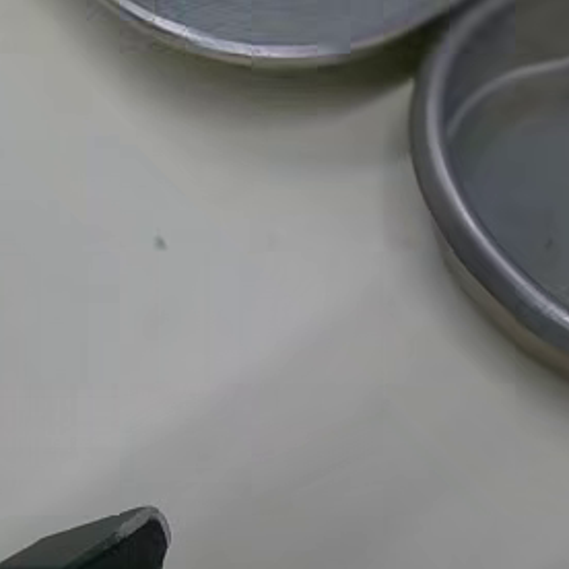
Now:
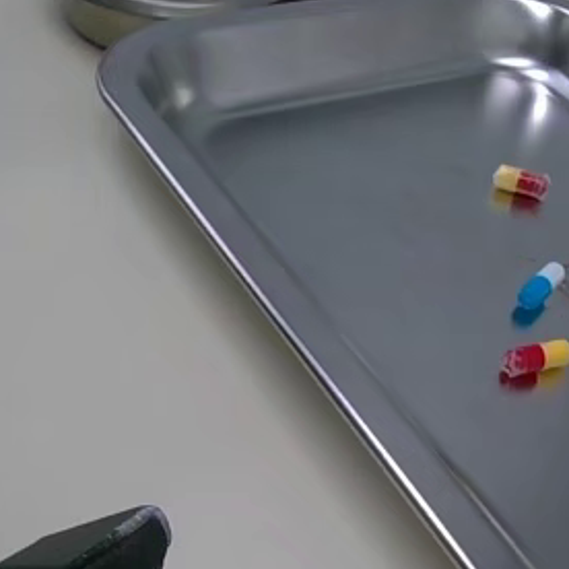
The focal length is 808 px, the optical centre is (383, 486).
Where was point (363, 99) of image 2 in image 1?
out of view
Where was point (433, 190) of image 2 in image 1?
out of view
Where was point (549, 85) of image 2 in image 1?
out of view
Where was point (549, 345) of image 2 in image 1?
out of view
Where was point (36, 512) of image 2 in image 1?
out of view
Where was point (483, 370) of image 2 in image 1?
out of view
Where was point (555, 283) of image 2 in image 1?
out of view
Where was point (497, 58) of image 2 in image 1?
out of view
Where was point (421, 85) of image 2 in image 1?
out of view
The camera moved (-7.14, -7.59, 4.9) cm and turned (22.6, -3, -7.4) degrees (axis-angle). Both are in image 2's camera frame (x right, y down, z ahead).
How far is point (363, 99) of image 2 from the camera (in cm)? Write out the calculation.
Same point in image 1: out of view, so can't triangulate
Depth ≈ 30.0 cm
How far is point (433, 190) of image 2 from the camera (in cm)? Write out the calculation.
Same point in image 1: out of view, so can't triangulate
Depth ≈ 27.1 cm
